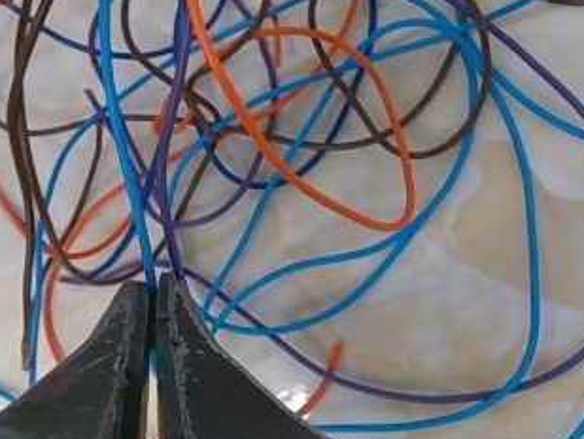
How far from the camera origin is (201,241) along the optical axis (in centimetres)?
20.7

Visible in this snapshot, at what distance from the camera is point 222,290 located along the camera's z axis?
20.4cm

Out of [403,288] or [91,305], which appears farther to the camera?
[91,305]

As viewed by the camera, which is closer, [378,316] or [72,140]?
[378,316]

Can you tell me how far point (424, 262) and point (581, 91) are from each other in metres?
0.054

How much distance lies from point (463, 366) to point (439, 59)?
0.076 m

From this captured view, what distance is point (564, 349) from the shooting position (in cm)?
18.1

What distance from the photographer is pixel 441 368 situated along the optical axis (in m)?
0.187

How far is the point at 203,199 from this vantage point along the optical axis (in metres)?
0.207

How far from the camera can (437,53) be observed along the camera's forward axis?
193mm

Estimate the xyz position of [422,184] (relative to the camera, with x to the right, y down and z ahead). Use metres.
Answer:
(0.032, -0.009, 0.192)

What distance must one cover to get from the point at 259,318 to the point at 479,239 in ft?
0.193

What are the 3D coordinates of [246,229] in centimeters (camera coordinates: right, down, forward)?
(-1.3, 0.3, 20.2)

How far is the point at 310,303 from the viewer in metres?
0.197

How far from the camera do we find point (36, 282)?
218 millimetres

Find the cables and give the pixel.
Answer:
(327, 55)

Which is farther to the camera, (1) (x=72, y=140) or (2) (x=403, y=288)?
(1) (x=72, y=140)

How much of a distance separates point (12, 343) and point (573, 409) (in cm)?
15.5
